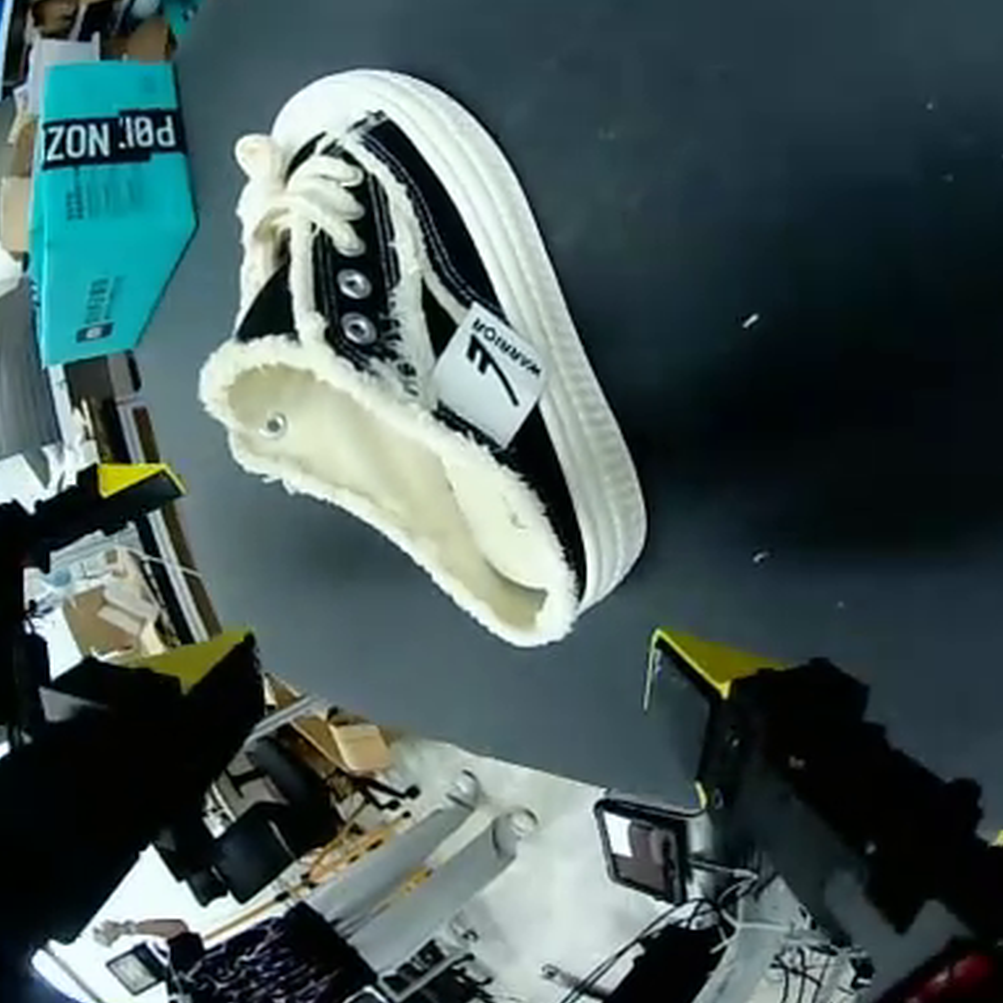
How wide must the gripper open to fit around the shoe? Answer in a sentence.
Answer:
I'd say 0.140 m.
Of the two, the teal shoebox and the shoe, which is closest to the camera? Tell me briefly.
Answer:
The shoe, it seems.
